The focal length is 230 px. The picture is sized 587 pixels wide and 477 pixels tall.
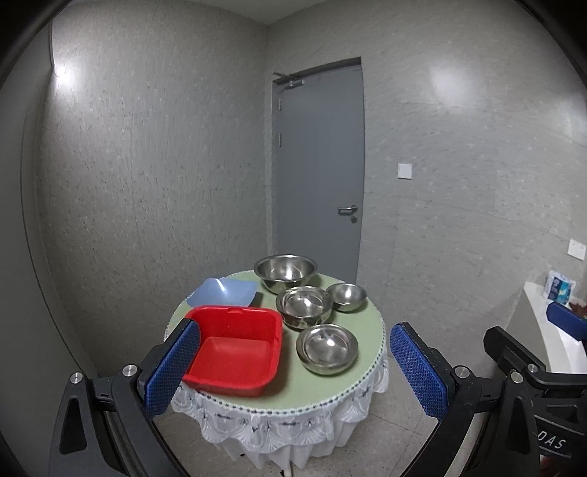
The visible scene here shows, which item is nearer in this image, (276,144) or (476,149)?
(476,149)

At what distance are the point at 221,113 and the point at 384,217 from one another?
1.566m

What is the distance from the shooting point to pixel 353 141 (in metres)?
1.547

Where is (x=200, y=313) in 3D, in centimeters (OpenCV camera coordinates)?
(-26.8, 18.7, 60.5)

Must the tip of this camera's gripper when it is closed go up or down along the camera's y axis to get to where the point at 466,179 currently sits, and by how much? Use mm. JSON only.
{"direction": "up", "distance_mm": 426}

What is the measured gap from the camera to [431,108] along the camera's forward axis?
101.3cm

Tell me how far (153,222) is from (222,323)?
1.316 m

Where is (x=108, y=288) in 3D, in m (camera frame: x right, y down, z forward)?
(-1.414, 0.309, 1.302)

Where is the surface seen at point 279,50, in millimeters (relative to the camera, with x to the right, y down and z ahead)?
(-157, -1994, 1676)

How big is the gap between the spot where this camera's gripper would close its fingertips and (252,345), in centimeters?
53.0

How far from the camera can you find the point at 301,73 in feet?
5.314

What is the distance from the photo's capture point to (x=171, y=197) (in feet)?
5.186

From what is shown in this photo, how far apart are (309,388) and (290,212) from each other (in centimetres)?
192.8

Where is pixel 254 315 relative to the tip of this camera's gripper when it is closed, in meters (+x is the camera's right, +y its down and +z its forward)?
(-0.109, 0.145, 0.467)

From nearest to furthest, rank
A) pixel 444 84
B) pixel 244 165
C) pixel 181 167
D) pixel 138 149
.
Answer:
1. pixel 444 84
2. pixel 138 149
3. pixel 181 167
4. pixel 244 165

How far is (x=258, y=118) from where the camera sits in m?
1.940

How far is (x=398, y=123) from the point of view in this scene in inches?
47.92

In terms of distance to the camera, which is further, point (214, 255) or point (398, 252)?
point (214, 255)

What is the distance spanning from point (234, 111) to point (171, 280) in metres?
1.570

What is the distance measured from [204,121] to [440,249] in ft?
6.487

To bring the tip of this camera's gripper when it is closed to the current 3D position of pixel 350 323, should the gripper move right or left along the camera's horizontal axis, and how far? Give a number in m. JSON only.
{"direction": "right", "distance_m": 0.176}

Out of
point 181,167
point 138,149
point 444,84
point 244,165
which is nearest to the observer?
point 444,84

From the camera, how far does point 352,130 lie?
1.518 m

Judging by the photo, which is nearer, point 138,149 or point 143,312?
point 138,149

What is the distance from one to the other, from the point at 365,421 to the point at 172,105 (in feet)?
8.443

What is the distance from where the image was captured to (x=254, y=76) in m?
1.738

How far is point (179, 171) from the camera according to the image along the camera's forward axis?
1.570m
